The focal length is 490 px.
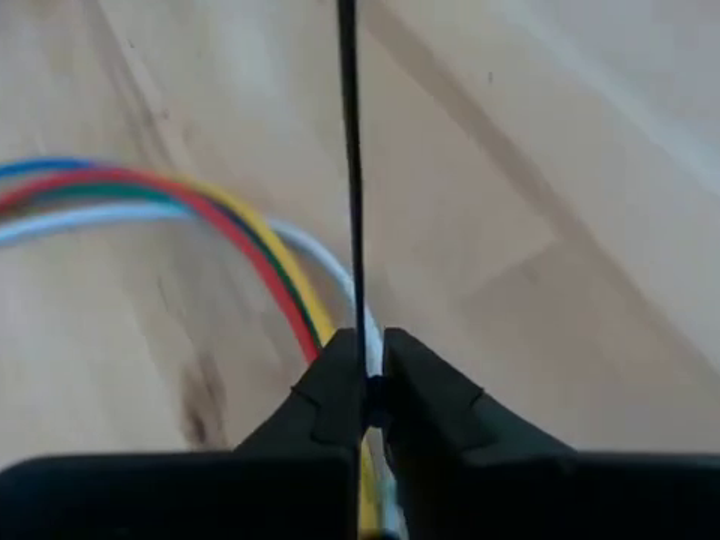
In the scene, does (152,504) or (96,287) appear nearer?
(152,504)

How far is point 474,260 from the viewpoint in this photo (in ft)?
0.472

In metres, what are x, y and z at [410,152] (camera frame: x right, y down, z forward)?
(0.016, -0.039, 0.160)

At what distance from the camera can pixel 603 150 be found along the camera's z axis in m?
0.150

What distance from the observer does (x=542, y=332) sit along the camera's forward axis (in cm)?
13.4

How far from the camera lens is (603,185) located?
5.76 inches

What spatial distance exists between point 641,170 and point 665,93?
0.029 meters

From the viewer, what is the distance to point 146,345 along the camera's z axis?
0.150 m

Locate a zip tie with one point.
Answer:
[354, 165]

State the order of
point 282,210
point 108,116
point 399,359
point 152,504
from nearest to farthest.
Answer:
point 152,504, point 399,359, point 282,210, point 108,116

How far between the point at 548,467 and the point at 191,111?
17.8 cm

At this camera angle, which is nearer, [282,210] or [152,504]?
[152,504]

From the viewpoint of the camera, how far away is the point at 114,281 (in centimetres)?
16.0

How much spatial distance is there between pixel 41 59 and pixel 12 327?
12.4 cm

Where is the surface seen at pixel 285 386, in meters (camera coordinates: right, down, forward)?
(-0.022, 0.033, 0.139)

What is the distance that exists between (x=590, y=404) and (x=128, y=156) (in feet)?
0.568

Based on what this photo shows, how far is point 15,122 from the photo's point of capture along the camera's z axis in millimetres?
195

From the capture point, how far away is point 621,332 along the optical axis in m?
0.131
